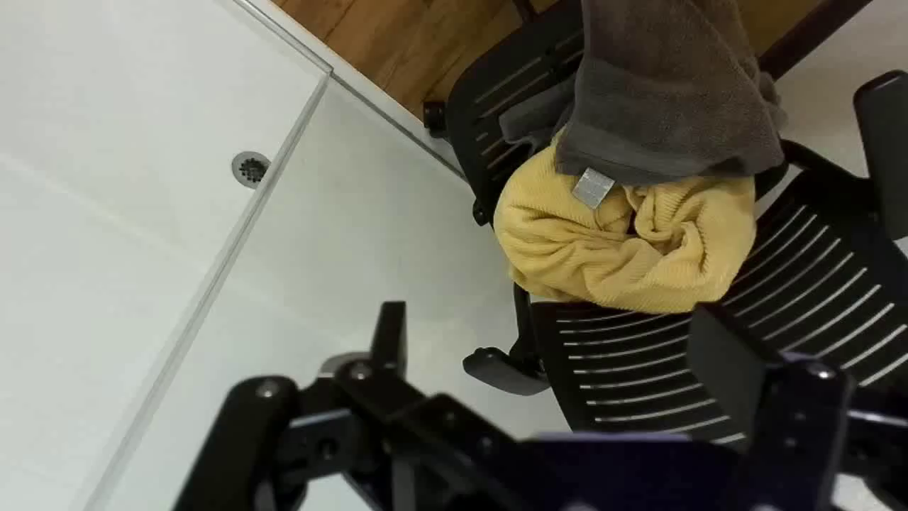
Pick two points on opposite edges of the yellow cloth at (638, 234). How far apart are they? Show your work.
Actual size ~ 38.6 cm
Edges: (497, 203), (745, 259)
Size in the image = sqrt((745 - 497)**2 + (259 - 203)**2) = 254 px
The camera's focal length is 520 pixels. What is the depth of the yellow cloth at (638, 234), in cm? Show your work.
Depth = focal length * actual size / size in the image = 520 * 38.6 / 254 = 79.0 cm
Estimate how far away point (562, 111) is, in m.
0.83
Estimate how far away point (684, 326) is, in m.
0.82
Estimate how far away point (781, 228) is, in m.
0.81
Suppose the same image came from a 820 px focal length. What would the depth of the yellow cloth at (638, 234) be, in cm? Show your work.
Depth = focal length * actual size / size in the image = 820 * 38.6 / 254 = 124.6 cm
